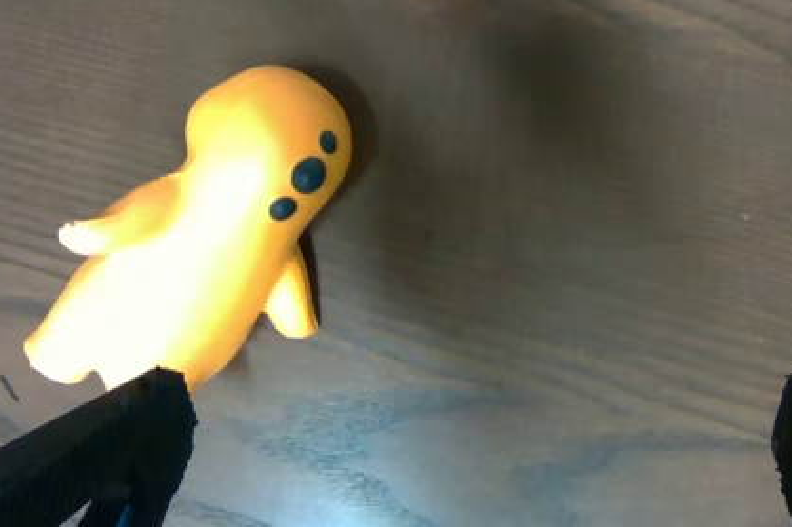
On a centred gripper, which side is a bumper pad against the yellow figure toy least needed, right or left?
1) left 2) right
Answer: 2)
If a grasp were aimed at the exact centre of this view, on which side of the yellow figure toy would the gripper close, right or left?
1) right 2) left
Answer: 1)
